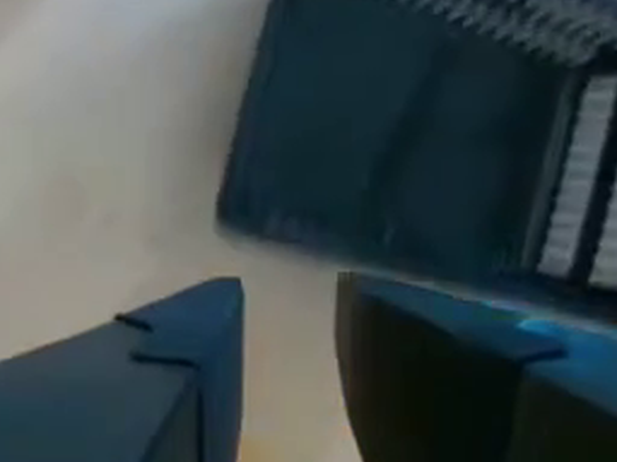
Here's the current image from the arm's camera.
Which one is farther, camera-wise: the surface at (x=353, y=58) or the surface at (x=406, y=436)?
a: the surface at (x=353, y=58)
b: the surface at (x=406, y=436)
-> a
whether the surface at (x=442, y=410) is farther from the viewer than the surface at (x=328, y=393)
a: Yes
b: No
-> b
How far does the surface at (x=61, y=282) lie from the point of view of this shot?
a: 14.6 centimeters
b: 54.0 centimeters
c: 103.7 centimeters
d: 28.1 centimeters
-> d
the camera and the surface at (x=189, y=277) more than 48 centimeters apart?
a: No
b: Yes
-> a
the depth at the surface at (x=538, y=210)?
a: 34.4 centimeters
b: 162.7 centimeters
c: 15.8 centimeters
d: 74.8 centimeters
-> a
